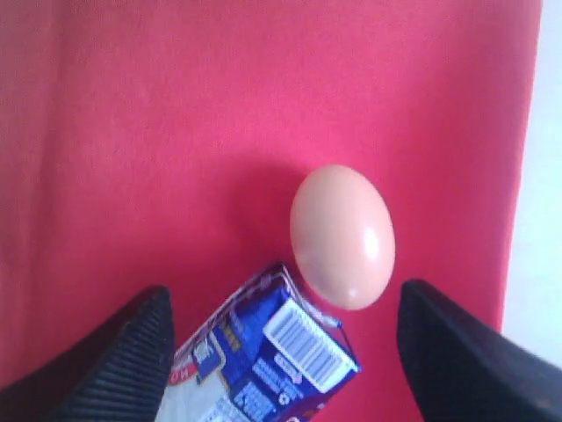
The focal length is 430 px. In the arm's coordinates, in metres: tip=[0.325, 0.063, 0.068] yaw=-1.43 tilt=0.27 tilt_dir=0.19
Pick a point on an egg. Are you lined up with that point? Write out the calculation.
Egg: at (342, 236)
Where the gripper would land: (282, 261)
Error right in the image ≈ 0.021 m
Error up in the image ≈ 0.015 m
Image right, in the arm's axes = (cos(yaw), sin(yaw)) = (cos(-1.43), sin(-1.43)) = (0.140, -0.990)
Image up, in the arm's axes = (-sin(yaw), cos(yaw)) = (0.990, 0.140)
Move = error right * image right + error up * image up = 0.021 * (0.140, -0.990) + 0.015 * (0.990, 0.140) = (0.018, -0.019) m
Target = tip + move = (0.325, 0.063) + (0.018, -0.019) = (0.343, 0.044) m
Length of the move = sqrt(0.018^2 + (-0.019)^2) = 0.026 m
Lined up (within 0.02 m)? 0.026 >= 0.02, so no
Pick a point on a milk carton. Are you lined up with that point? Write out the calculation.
Milk carton: at (264, 360)
Where the gripper would land: (282, 261)
Error right in the image ≈ -0.006 m
Error up in the image ≈ -0.027 m
Image right, in the arm's axes = (cos(yaw), sin(yaw)) = (cos(-1.43), sin(-1.43)) = (0.140, -0.990)
Image up, in the arm's axes = (-sin(yaw), cos(yaw)) = (0.990, 0.140)
Move = error right * image right + error up * image up = -0.006 * (0.140, -0.990) + (-0.027) * (0.990, 0.140) = (-0.028, 0.002) m
Target = tip + move = (0.325, 0.063) + (-0.028, 0.002) = (0.297, 0.065) m
Length of the move = sqrt((-0.028)^2 + 0.002^2) = 0.028 m
Lined up (within 0.02 m)? 0.028 >= 0.02, so no
